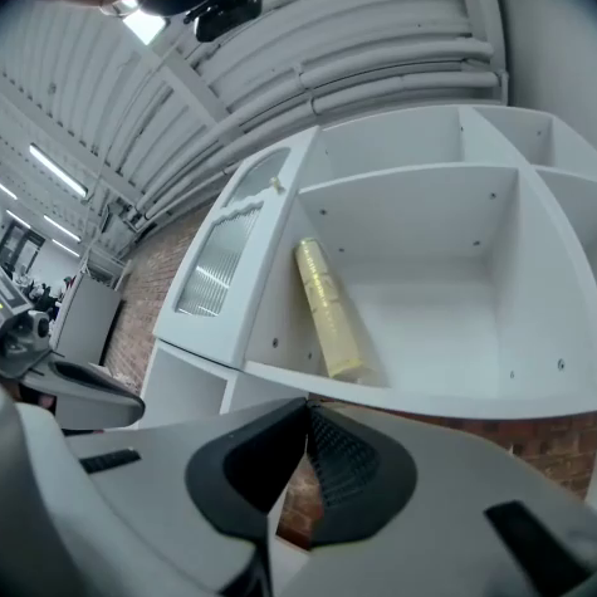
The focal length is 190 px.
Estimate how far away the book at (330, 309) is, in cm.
25.1
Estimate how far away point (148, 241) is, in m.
2.19
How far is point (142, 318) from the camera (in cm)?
122.6
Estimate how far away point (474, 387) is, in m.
0.27
